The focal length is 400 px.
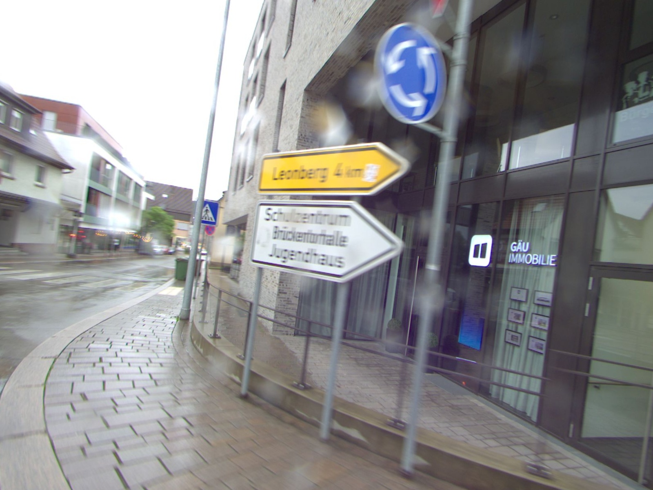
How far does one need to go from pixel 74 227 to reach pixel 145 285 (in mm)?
21782

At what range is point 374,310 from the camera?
37.2ft

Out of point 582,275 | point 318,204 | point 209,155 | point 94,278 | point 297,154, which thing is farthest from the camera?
point 94,278

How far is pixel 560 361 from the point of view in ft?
19.7

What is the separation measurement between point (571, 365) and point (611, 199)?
2.35 meters

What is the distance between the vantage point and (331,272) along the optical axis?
11.2 feet

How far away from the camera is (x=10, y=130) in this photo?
2127 cm

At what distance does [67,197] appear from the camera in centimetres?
2835

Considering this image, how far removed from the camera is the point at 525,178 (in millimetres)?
7170

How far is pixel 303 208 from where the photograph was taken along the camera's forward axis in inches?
146

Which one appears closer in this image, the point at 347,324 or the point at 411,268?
the point at 411,268

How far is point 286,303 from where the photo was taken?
10122 mm

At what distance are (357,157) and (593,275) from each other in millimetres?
4365

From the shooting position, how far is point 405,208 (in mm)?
2944

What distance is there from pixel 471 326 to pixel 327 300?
451 cm

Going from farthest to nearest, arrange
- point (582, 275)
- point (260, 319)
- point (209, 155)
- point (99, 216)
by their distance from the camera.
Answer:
1. point (99, 216)
2. point (260, 319)
3. point (209, 155)
4. point (582, 275)

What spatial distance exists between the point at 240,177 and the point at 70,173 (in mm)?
18355

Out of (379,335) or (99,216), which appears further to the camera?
(99,216)

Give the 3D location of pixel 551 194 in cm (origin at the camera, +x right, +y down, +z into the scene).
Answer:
(360, -78, 658)

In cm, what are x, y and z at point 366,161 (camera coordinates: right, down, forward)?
(32, -65, 328)

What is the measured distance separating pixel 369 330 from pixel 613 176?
22.9 feet

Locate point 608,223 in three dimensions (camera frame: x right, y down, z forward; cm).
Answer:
(401, -29, 586)

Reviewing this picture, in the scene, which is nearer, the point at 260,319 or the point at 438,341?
the point at 438,341
